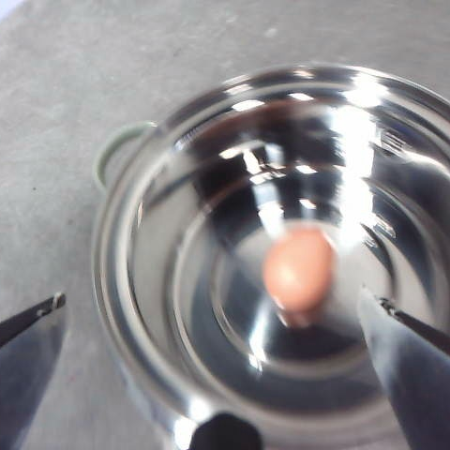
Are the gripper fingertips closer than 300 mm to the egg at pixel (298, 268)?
Yep.
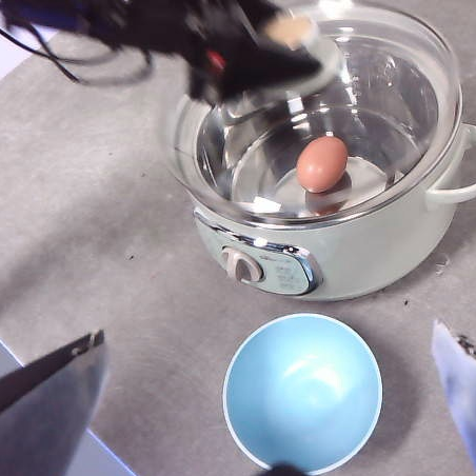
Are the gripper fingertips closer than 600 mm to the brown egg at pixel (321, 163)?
Yep.
